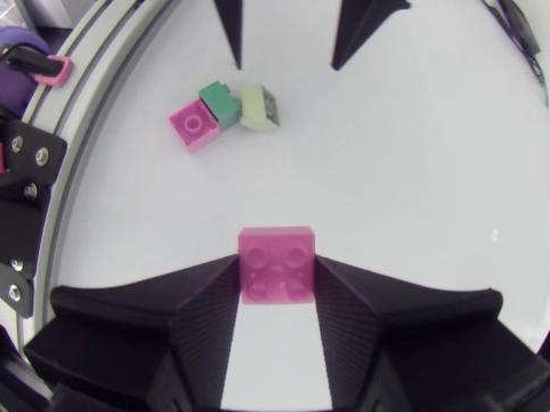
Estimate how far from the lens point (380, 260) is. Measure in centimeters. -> 23.7 centimeters
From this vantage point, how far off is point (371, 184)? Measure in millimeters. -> 241 millimeters
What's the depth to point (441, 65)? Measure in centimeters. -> 28.4 centimeters
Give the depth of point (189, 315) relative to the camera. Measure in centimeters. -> 5.0 centimeters
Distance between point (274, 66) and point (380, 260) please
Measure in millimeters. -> 218 millimeters
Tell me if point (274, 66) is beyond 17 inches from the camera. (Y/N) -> N
